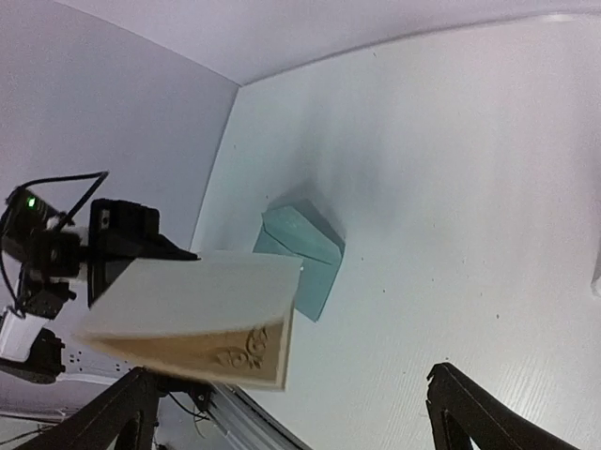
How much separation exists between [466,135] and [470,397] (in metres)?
0.39

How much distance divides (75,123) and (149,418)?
30.54 inches

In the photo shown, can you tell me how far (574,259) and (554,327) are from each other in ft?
0.24

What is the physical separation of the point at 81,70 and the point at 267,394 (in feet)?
2.72

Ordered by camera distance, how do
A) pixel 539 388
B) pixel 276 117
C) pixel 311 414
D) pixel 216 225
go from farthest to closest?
pixel 216 225 → pixel 276 117 → pixel 311 414 → pixel 539 388

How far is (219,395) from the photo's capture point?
24.15 inches

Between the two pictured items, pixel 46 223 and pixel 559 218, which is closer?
pixel 46 223

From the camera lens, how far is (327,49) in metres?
0.62

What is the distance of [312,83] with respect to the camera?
636 mm

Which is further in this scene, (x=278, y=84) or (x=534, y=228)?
(x=278, y=84)

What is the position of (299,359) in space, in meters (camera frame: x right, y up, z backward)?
(0.008, -0.219, -0.497)

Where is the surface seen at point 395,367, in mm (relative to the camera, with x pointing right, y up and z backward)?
(131, -184, -375)

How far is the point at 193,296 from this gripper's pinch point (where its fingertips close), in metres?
0.12

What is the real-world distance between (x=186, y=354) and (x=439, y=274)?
0.32 metres

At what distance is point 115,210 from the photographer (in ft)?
0.85

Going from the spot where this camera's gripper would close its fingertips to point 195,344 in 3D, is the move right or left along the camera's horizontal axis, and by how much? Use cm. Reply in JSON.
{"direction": "left", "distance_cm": 5.1}

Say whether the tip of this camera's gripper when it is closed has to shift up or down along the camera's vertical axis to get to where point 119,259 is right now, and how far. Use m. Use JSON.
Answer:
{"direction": "up", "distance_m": 0.025}

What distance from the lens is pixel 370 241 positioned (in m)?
0.45

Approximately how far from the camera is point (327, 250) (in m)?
0.51

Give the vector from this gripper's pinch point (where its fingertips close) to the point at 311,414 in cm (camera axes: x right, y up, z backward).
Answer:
(2.8, -24.7, -35.6)

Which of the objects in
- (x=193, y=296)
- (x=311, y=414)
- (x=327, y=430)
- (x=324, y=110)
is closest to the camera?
(x=193, y=296)

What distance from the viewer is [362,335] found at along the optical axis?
1.389ft

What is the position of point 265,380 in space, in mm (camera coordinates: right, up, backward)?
(-14, -77, -147)

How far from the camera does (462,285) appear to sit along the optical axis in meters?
0.34

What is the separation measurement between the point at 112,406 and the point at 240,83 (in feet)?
3.10

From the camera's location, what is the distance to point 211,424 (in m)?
0.61

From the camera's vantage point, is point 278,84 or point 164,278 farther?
point 278,84
